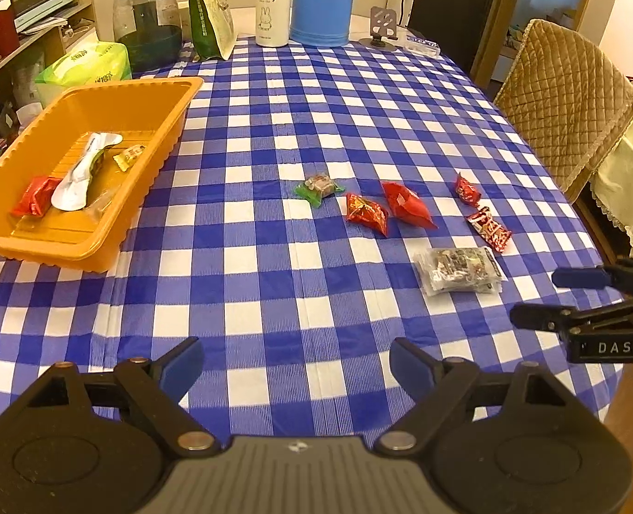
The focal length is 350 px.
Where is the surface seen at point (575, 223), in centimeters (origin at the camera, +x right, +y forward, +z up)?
(37.0, 38.8, 4.7)

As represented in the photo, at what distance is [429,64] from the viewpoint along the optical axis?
2.092ft

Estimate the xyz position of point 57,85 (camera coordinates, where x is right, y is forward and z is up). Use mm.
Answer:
(-360, 337, 244)

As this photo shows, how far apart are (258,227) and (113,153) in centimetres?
21.9

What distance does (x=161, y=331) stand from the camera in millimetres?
238

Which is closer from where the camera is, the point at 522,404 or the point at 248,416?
the point at 522,404

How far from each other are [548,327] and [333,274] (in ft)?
0.575

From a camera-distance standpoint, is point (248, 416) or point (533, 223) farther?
point (533, 223)

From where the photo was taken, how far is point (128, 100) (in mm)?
354

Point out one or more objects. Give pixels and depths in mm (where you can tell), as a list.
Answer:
- red packet [35,195]: 268 mm
- cluttered shelf [5,35]
- clear multi-pack [458,269]
- green-wrapped candy [317,189]: 330 mm
- white miffy bottle [271,7]: 517 mm
- phone stand [382,26]: 613 mm

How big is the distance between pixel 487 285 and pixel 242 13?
0.917 m

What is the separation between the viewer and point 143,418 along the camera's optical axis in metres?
0.065

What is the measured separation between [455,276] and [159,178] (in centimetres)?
30.6

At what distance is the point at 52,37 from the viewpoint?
0.733 metres

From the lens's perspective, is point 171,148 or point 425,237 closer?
point 425,237

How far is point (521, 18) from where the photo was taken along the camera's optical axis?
98.32 inches

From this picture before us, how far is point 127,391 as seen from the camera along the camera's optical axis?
0.072 metres

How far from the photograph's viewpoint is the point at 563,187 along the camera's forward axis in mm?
770
